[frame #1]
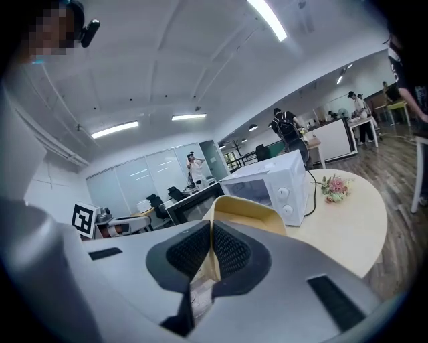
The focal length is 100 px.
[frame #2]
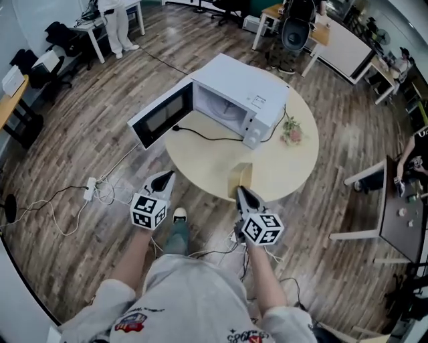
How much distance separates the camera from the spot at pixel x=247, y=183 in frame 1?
The range from the camera to the spot at pixel x=247, y=183 in frame 1 is 0.78 m.
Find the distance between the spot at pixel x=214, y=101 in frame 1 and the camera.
From the lens, the spot at pixel x=214, y=101 in frame 1 is about 3.86 m away.
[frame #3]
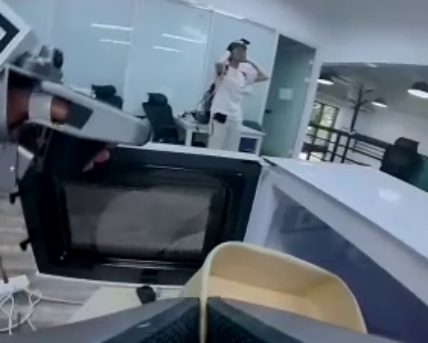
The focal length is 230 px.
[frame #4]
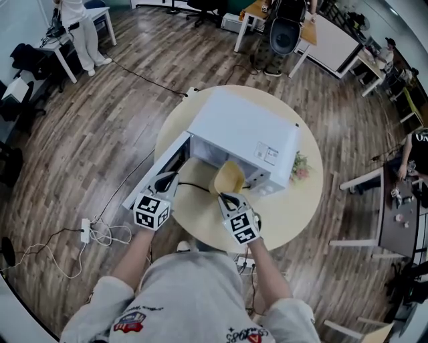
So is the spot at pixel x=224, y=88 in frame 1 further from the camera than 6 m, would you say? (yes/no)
No
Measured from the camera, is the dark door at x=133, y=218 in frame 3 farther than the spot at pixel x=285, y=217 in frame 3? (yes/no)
No
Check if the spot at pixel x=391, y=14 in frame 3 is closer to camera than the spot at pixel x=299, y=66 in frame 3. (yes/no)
Yes
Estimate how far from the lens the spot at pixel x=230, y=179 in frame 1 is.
The range from the camera to the spot at pixel x=230, y=179 in frame 1 is 0.56 m.
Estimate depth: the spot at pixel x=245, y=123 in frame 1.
Along the camera's viewing axis, the spot at pixel x=245, y=123 in frame 1 is 3.53 m out.
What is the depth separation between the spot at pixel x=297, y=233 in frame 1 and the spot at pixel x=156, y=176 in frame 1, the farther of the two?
Along the optical axis, the spot at pixel x=156, y=176 in frame 1 lies beyond the spot at pixel x=297, y=233 in frame 1 by 2.95 m.
